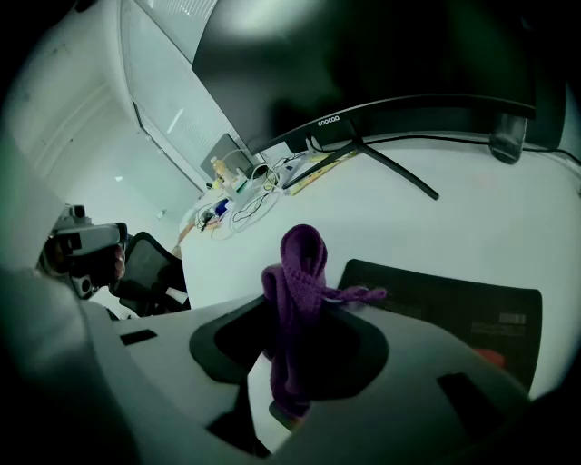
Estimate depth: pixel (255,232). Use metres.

The camera is 0.311 m from pixel (255,232).

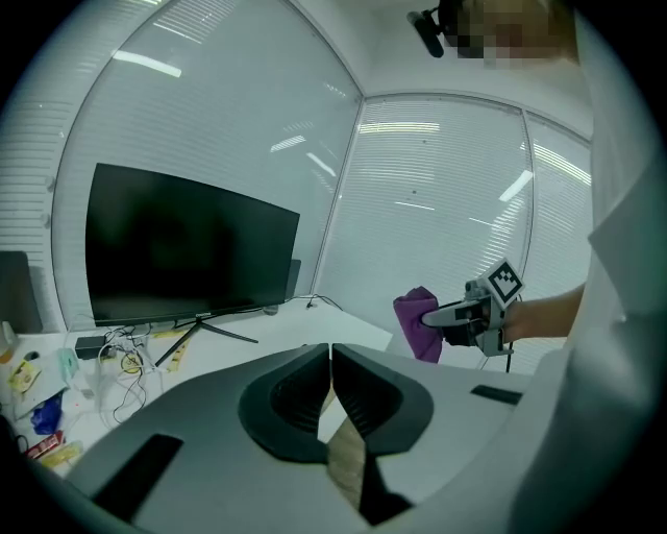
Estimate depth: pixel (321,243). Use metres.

The camera is 1.068 m from pixel (321,243).

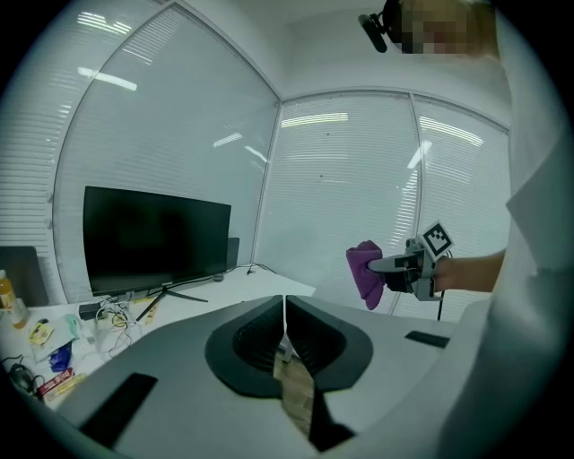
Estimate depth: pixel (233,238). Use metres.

The camera is 0.912 m from pixel (233,238).

